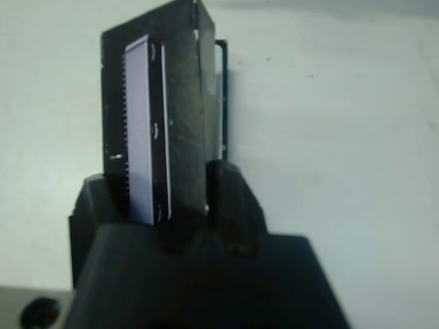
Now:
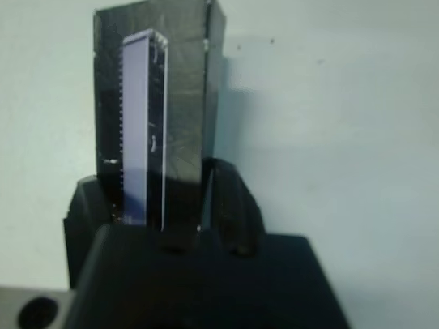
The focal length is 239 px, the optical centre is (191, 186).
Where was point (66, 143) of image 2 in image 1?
[73, 134]
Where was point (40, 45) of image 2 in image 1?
[47, 40]
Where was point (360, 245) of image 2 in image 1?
[367, 226]
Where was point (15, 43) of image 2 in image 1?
[18, 35]
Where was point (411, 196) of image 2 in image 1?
[402, 183]
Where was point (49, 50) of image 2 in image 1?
[57, 45]
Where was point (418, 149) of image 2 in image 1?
[403, 145]
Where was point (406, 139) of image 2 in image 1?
[392, 137]
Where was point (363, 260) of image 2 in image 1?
[372, 239]
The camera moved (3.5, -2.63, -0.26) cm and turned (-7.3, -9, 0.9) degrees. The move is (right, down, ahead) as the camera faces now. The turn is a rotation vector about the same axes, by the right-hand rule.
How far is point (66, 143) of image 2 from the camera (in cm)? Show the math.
Match in image 1: (73, 134)
Lens distortion: small
With the camera's turn undone = (73, 134) rotated by (7.3, 9, -0.9) degrees = (113, 107)
Parallax in x = 113 − 66 = 47 px
Pixels from centre = 113 − 191 = -78 px
Depth = (focal length × move right − pixels from centre × move ahead) / parallax = (239 × 3.5 − (-78) × (-0.26)) / 47 = (836.5 − 20.28) / 47 = 816.22 / 47 = 17.4 cm
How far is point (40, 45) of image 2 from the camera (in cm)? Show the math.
Match in image 1: (47, 40)
Lens distortion: small
With the camera's turn undone = (47, 40) rotated by (7.3, 9, -0.9) degrees = (82, 11)
Parallax in x = 82 − 40 = 42 px
Pixels from centre = 82 − 191 = -109 px
Depth = (focal length × move right − pixels from centre × move ahead) / parallax = (239 × 3.5 − (-109) × (-0.26)) / 42 = (836.5 − 28.34) / 42 = 808.16 / 42 = 19.2 cm
